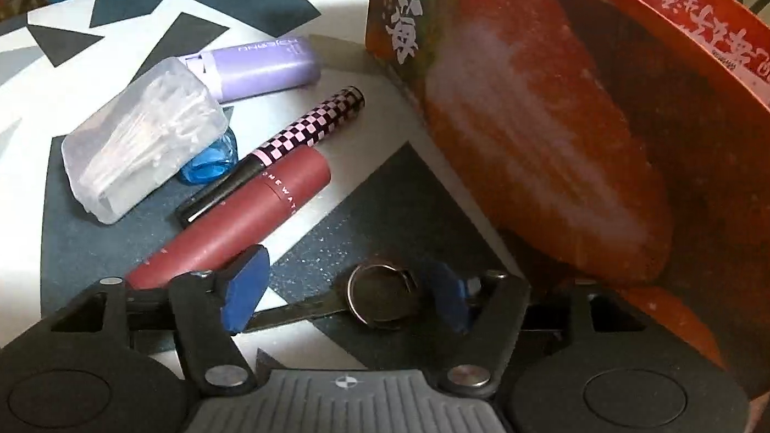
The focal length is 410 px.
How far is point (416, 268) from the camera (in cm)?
17.6
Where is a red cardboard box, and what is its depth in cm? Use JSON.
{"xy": [549, 95], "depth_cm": 13.8}
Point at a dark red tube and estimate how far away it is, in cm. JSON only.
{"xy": [241, 218], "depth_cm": 15.5}
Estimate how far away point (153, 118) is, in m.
0.18
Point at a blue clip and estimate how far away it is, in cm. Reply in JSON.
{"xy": [211, 164], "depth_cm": 19.3}
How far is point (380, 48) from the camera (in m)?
0.28
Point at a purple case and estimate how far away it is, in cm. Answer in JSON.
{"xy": [260, 67], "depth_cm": 24.1}
